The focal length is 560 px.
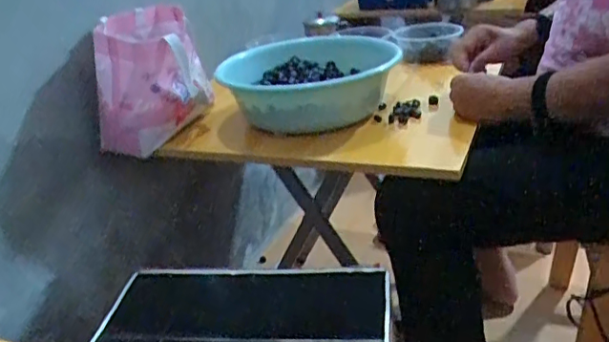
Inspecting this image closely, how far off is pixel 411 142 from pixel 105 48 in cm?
49.3

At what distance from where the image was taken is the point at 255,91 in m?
0.853

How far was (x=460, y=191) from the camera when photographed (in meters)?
0.883

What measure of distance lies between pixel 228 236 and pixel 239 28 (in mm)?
513

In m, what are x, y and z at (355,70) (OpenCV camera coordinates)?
(0.099, -0.195, 1.084)

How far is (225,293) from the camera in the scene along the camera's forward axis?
0.864 meters

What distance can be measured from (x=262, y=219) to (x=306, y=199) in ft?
1.417

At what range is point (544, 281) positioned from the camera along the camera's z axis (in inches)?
52.48

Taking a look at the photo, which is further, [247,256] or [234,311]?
[247,256]

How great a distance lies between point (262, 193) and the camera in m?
1.480

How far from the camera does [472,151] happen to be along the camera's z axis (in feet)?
2.599

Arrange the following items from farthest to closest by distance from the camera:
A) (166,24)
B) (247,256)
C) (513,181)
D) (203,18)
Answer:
(247,256)
(203,18)
(166,24)
(513,181)

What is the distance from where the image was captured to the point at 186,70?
88.0 centimetres

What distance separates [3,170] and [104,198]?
16.5 centimetres

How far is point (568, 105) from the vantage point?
72.8 cm

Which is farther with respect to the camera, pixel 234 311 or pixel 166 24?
pixel 166 24

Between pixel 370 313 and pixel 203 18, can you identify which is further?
pixel 203 18

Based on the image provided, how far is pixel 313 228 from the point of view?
1.109 meters

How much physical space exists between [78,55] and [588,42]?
2.369ft

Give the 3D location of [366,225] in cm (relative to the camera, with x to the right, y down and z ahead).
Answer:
(17.4, 15.5, 158.1)

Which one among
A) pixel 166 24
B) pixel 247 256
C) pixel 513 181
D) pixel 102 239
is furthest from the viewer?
pixel 247 256

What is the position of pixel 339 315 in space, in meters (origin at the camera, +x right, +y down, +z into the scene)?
(0.053, 0.221, 0.859)

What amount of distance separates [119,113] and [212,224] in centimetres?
54.8
